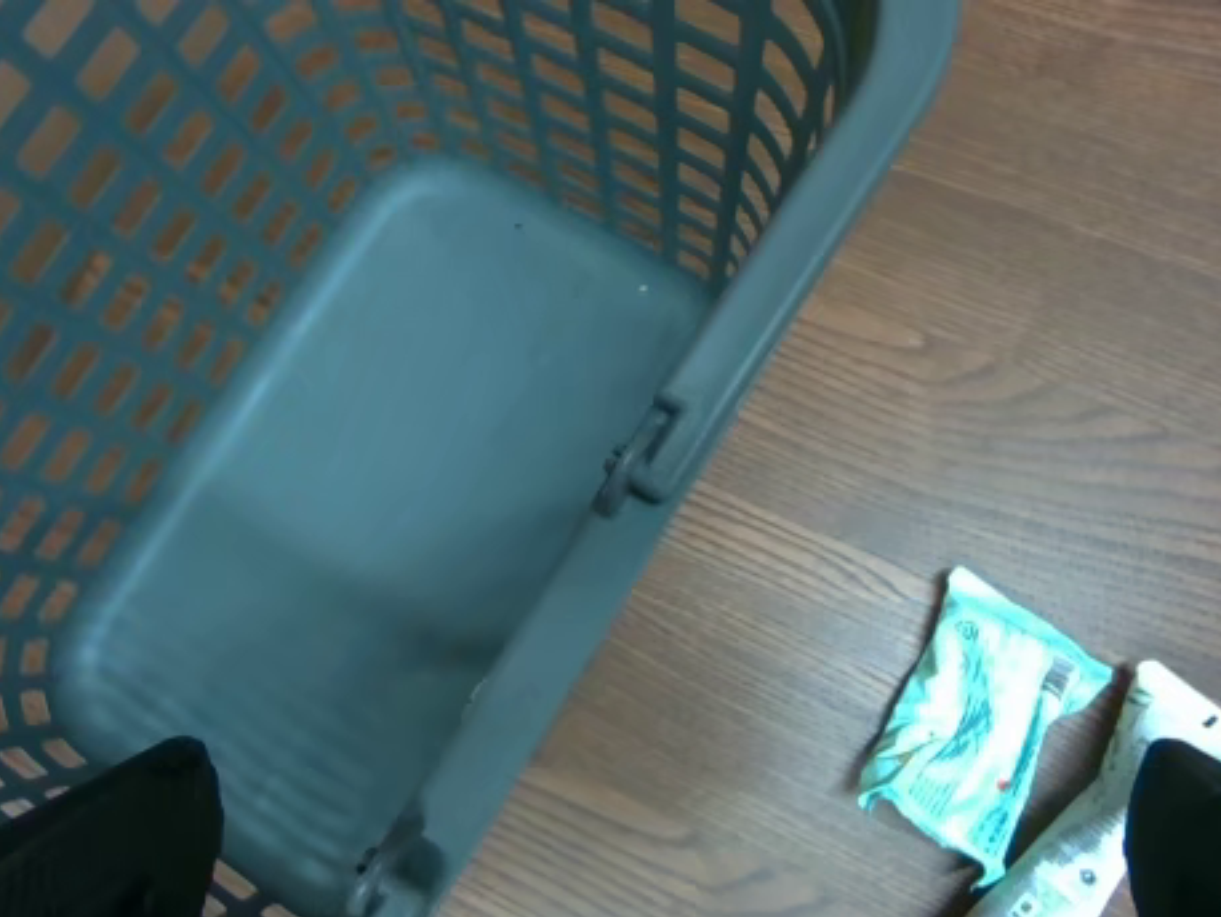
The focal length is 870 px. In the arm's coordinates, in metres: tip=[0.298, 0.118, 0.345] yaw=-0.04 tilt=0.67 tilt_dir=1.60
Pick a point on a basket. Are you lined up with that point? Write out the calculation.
Basket: at (283, 270)
Spot straight below the gripper: (695, 698)
Gap right in the picture ≈ -0.215 m
Gap up in the picture ≈ 0.217 m
Picture right, in the arm's axes = (cos(yaw), sin(yaw)) = (cos(-0.04), sin(-0.04)) = (0.999, -0.040)
Picture up, in the arm's axes = (-sin(yaw), cos(yaw)) = (0.040, 0.999)
Move = gap right × picture right + gap up × picture up = -0.215 × (0.999, -0.040) + 0.217 × (0.040, 0.999) = (-0.206, 0.225) m
Target = tip + move = (0.298, 0.118) + (-0.206, 0.225) = (0.092, 0.343) m
Length of the move = √((-0.206)² + 0.225²) = 0.305 m
Lined up (within 0.02 m)? 0.305 ≥ 0.02, so no
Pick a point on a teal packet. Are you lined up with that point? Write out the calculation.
Teal packet: at (1006, 675)
Spot straight below the gripper: (695, 698)
Gap right in the picture ≈ 0.145 m
Gap up in the picture ≈ 0.012 m
Picture right, in the arm's axes = (cos(yaw), sin(yaw)) = (cos(-0.04), sin(-0.04)) = (0.999, -0.040)
Picture up, in the arm's axes = (-sin(yaw), cos(yaw)) = (0.040, 0.999)
Move = gap right × picture right + gap up × picture up = 0.145 × (0.999, -0.040) + 0.012 × (0.040, 0.999) = (0.145, 0.006) m
Target = tip + move = (0.298, 0.118) + (0.145, 0.006) = (0.443, 0.124) m
Length of the move = √(0.145² + 0.006²) = 0.145 m
Lined up (within 0.02 m)? 0.145 ≥ 0.02, so no
